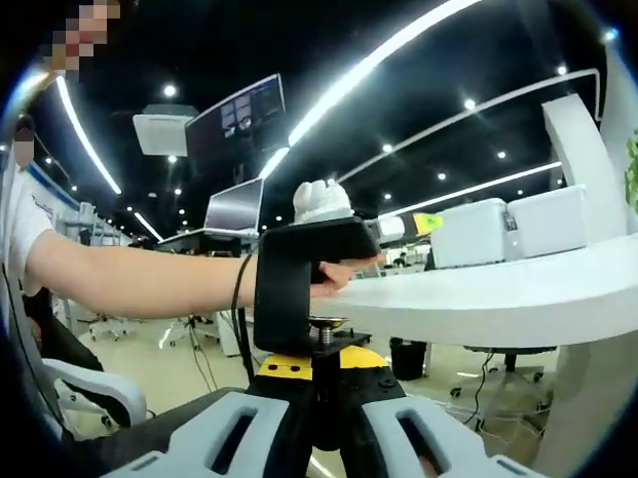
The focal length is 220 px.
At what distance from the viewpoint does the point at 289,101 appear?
242.1 cm

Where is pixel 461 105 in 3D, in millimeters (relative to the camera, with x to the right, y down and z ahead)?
(1974, -1897, 2110)

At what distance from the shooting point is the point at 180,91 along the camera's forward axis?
174.0 cm

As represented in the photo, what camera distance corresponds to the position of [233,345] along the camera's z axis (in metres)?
1.796

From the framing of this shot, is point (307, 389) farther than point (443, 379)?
No

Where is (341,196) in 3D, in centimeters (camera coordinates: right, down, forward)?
(3.0, -5.7, 28.4)

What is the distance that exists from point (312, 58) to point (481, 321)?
105.33 inches

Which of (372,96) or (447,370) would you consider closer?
(447,370)

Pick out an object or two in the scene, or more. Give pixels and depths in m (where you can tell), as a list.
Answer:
- black C-shaped clamp fixture (299, 274): 0.110 m
- white desk (485, 299)

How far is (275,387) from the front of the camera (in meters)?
0.065

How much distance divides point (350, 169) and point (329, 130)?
1.194 m

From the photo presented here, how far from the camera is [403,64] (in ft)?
5.653

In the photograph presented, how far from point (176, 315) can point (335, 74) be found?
2.779 m

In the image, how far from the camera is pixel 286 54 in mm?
1694

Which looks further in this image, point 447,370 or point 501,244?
point 447,370

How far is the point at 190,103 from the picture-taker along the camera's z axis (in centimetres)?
198.2

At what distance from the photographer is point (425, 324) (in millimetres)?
124

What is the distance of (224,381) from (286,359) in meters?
1.704
